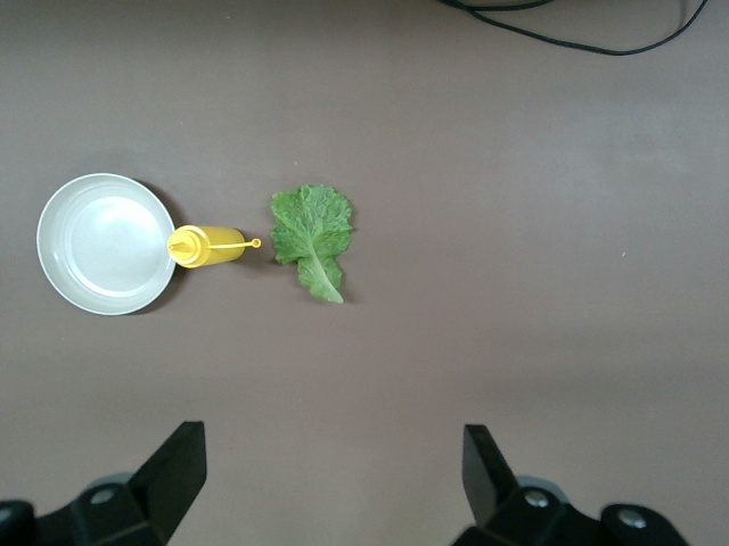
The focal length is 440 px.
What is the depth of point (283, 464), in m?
0.665
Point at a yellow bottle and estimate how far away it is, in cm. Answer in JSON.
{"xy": [194, 245], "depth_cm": 47.8}
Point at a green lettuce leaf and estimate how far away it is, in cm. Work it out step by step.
Location: (312, 228)
Edges: (312, 185), (312, 294)
Span in pixels = 294 - 185 = 109 px
Real span ~ 15.1 cm
Depth = focal length * real span / span in pixels = 440 * 15.1 / 109 = 61.0 cm
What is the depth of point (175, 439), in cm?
13.4
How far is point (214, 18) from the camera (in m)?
0.602
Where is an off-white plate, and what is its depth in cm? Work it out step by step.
Location: (105, 228)
Edges: (105, 174), (105, 314)
Span in pixels = 314 - 174 = 140 px
Real span ~ 19.7 cm
Depth = focal length * real span / span in pixels = 440 * 19.7 / 140 = 61.9 cm
